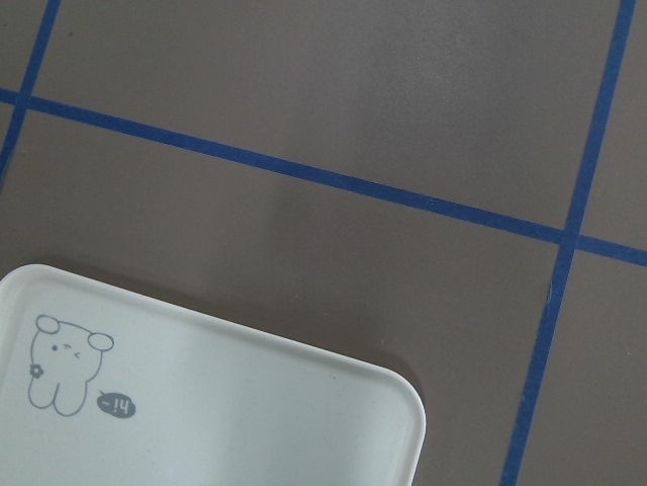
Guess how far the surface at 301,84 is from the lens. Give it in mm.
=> 332
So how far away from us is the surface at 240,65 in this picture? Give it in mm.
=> 336
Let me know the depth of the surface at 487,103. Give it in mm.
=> 320
